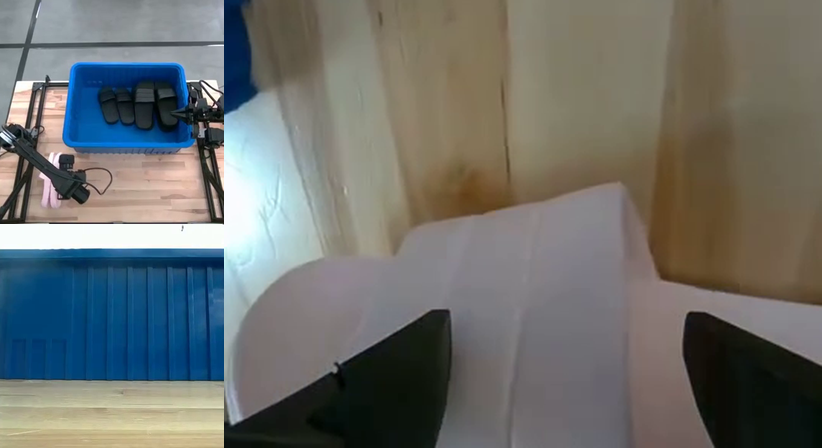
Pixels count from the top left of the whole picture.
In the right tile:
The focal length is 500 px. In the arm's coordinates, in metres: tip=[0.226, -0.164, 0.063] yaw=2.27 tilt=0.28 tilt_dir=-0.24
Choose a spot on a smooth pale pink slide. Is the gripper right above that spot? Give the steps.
Smooth pale pink slide: pixel (551, 346)
Going straight down, the gripper lands at: (570, 331)
Error right in the image ≈ -0.003 m
Error up in the image ≈ -0.002 m
Image right, in the arm's axes = (cos(yaw), sin(yaw)) = (cos(2.27), sin(2.27)) = (-0.644, 0.765)
Image up, in the arm's axes = (-sin(yaw), cos(yaw)) = (-0.765, -0.644)
Move = error right · image right + error up · image up = -0.003 · (-0.644, 0.765) + (-0.002) · (-0.765, -0.644) = (0.003, -0.001) m
New position = tip + move = (0.226, -0.164) + (0.003, -0.001) = (0.229, -0.165) m
Length of the move = √(0.003² + (-0.001)²) = 0.003 m
Lined up (within 0.02 m)? 0.003 < 0.02, so yes
